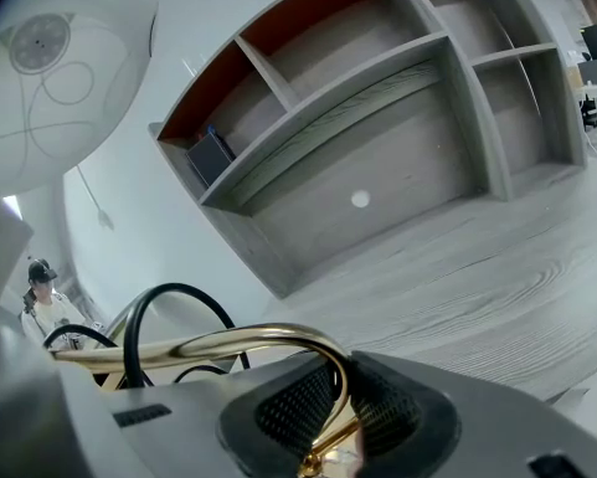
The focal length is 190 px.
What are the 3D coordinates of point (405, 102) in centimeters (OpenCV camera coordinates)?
(21.0, -30.4, 31.9)

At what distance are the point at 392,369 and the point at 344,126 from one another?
0.442m

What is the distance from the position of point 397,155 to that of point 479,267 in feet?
1.009

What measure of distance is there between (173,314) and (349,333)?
4.260ft

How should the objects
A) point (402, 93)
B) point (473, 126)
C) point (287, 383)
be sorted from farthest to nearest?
point (402, 93)
point (473, 126)
point (287, 383)

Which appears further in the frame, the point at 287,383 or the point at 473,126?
the point at 473,126

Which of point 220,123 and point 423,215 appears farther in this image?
point 220,123

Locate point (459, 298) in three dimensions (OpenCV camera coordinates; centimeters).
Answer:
(19.5, 7.0, 16.7)

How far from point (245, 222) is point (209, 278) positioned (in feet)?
1.504

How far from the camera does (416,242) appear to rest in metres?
0.328

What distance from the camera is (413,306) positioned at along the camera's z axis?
0.211 m

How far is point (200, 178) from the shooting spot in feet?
1.560

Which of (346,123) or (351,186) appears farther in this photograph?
(351,186)

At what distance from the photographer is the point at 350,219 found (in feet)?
1.602

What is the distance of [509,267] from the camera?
0.462ft

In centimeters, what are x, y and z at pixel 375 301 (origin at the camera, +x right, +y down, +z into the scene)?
(12.2, 10.0, 27.3)

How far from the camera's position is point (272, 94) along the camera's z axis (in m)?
0.405

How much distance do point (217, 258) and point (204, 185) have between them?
1.213ft

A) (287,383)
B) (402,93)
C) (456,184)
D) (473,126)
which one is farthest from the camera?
(456,184)

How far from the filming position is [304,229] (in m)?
0.543

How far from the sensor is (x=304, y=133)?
40.7cm

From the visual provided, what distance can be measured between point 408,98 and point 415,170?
0.163m

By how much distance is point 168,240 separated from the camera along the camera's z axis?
0.816 m
